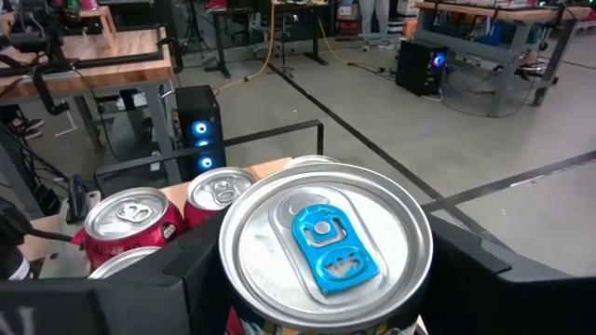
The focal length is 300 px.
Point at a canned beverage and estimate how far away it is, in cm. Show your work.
Location: (326, 237)
Opposite edges: (219, 249), (431, 249)
Span in pixels = 431 − 219 = 212 px
Physical span ≈ 5.2 cm
Distance from the camera = focal length × physical span ÷ span in pixels = 300 × 5.2 ÷ 212 = 7.4 cm
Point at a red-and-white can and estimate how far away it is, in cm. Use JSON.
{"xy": [135, 220], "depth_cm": 20.7}
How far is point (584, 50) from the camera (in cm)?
430.1
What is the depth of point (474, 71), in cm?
294.3
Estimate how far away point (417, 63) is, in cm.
302.0
